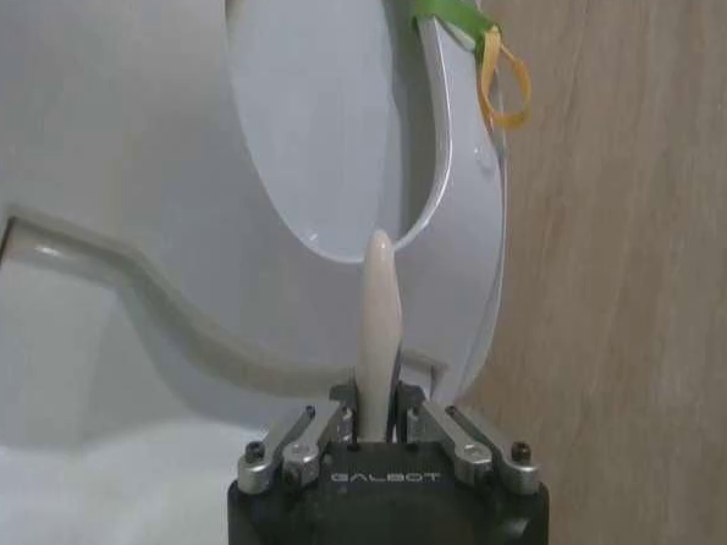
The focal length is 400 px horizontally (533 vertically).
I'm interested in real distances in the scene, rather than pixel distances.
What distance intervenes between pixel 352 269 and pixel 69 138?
173 millimetres

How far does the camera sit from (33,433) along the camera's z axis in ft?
0.65

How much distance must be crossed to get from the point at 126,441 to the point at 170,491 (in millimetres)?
33

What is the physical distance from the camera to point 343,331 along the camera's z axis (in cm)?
30.3

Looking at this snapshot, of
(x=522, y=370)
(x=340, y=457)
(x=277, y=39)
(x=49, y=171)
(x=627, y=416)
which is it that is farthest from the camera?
(x=522, y=370)

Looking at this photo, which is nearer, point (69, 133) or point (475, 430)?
point (475, 430)

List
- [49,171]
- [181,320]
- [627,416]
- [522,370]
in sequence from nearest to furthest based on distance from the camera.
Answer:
[49,171] → [181,320] → [627,416] → [522,370]

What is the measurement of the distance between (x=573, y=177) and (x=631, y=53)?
17.6 cm

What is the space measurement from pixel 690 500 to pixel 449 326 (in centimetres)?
35.3

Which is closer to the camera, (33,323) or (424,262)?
(33,323)

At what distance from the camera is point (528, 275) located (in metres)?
0.68

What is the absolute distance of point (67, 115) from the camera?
187 millimetres

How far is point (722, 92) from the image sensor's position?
1.776 ft

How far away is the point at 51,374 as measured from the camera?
20.4cm

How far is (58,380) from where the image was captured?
0.21m

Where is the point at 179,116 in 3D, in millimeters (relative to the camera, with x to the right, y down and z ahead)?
(-100, -63, 213)

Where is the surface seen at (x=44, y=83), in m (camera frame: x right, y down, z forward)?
(-0.147, -0.065, 0.180)

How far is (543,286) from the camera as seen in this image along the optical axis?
652 millimetres

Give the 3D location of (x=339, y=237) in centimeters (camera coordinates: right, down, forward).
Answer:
(-2.3, -2.3, 34.8)

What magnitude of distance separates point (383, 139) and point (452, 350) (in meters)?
0.16

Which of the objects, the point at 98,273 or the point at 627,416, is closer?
the point at 98,273

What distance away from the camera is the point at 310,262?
0.885ft

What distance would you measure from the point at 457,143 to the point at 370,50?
0.11 m
